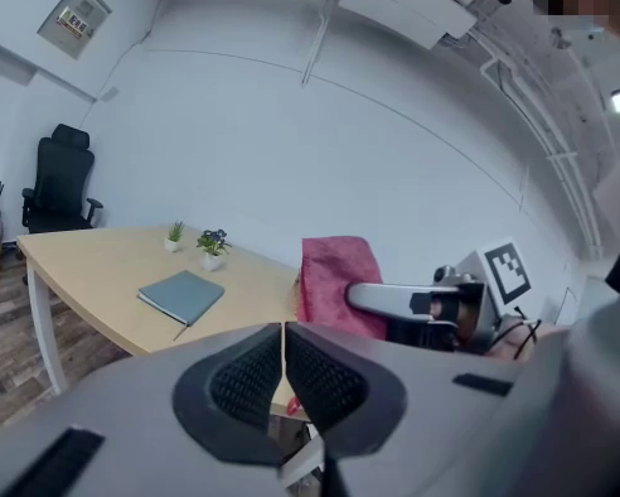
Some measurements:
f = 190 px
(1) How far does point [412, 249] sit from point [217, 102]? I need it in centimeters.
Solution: Looks like 186.4 cm.
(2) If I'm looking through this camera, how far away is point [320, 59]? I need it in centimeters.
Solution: Roughly 109.7 cm.
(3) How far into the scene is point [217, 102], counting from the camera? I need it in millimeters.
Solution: That's 1073 mm.
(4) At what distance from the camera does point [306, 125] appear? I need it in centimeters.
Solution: It's roughly 117.8 cm from the lens.
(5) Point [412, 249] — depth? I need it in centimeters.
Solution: Roughly 139.6 cm.
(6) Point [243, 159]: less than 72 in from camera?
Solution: yep
